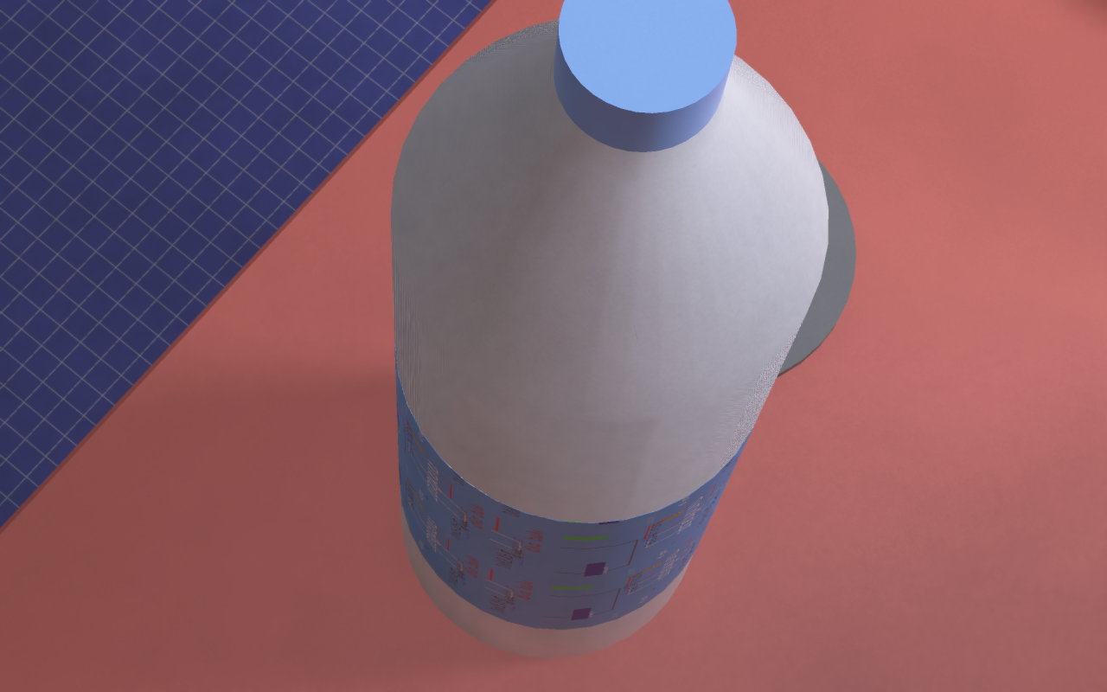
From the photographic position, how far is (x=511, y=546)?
54.4 cm

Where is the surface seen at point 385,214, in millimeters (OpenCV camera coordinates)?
(-52, -41, 701)

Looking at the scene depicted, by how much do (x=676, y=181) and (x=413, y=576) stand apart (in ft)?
0.943

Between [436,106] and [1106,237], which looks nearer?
[436,106]

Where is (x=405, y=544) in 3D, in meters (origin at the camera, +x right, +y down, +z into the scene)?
(-0.044, 0.058, 0.665)

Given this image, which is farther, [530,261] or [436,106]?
[436,106]

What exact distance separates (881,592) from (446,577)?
0.138m

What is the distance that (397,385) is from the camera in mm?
539

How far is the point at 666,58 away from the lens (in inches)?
14.89

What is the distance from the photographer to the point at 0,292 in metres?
1.653

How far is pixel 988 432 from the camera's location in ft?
2.260

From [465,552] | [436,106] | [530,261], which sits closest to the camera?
[530,261]

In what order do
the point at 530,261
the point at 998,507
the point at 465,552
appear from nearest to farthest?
the point at 530,261, the point at 465,552, the point at 998,507

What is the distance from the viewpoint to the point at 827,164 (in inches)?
28.16

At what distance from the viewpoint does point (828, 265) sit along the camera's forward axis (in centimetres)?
70.0

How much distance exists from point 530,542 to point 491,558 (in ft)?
0.098

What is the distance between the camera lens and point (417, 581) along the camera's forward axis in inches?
26.14

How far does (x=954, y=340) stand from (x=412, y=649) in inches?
7.55

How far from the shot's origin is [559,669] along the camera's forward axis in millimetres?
658

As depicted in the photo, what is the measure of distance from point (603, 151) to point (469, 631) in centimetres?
29.0

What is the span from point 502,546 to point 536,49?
0.537 ft

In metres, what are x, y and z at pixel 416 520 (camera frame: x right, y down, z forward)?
(-0.036, 0.046, 0.602)
